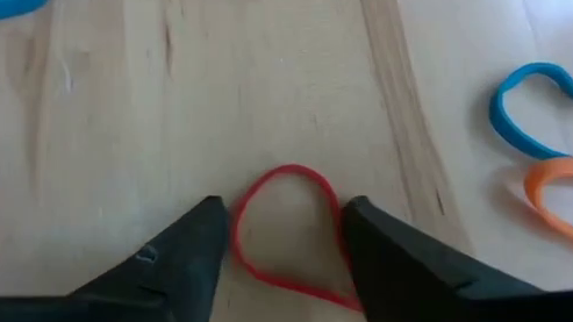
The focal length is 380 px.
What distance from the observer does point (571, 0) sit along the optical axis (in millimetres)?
113

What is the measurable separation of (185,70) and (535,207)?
0.312 ft

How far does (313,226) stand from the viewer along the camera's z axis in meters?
0.094

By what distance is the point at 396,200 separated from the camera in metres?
0.098

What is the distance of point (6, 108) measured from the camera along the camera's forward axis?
0.265 ft

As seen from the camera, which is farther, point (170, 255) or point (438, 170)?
point (438, 170)

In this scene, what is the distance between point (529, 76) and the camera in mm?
108

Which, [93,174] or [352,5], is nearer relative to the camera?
[93,174]

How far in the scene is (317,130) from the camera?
0.097 meters

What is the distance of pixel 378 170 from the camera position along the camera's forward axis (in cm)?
9.8

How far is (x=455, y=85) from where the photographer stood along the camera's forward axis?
0.104 metres

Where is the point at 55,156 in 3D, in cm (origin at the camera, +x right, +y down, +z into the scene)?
(-5.2, -0.1, 8.1)

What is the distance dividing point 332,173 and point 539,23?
0.241 feet

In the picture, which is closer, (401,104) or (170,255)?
(170,255)

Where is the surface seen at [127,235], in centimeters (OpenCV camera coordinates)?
(-3.5, 1.7, 8.1)

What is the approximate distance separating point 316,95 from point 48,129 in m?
0.065

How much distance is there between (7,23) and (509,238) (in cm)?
13.6
